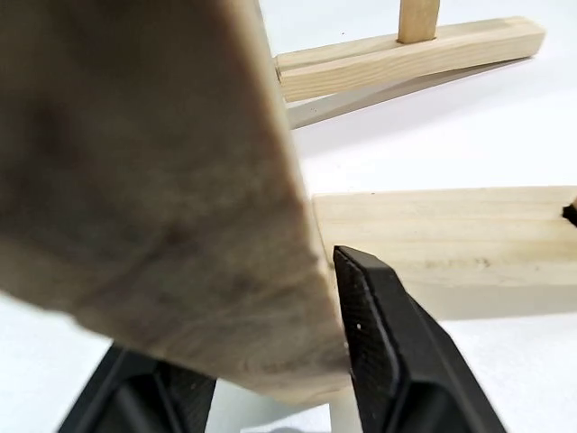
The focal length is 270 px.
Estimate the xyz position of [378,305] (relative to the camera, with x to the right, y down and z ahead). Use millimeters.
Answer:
(20, 16, 60)

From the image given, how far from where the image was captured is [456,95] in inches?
7.89

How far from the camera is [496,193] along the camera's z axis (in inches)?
5.12

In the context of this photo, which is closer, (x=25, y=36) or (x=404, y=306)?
(x=25, y=36)

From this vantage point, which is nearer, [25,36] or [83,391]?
[25,36]

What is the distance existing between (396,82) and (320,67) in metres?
0.063

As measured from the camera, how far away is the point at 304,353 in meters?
0.067

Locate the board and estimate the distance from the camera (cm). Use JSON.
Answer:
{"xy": [154, 180], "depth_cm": 4.0}

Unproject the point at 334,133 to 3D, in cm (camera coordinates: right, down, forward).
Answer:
(3.3, -7.0, 19.3)

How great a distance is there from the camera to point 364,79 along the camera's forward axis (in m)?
0.215

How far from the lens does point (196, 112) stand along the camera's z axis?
0.037 metres

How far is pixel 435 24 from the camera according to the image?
211mm

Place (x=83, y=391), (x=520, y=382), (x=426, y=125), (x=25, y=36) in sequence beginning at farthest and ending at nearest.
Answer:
(x=426, y=125) > (x=520, y=382) > (x=83, y=391) > (x=25, y=36)

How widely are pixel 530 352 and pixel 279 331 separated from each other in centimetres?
9.8

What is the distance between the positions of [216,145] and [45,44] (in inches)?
0.83

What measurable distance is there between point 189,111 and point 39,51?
17 millimetres

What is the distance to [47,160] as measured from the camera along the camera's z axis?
3.5 cm

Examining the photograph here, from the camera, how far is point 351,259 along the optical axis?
0.074m
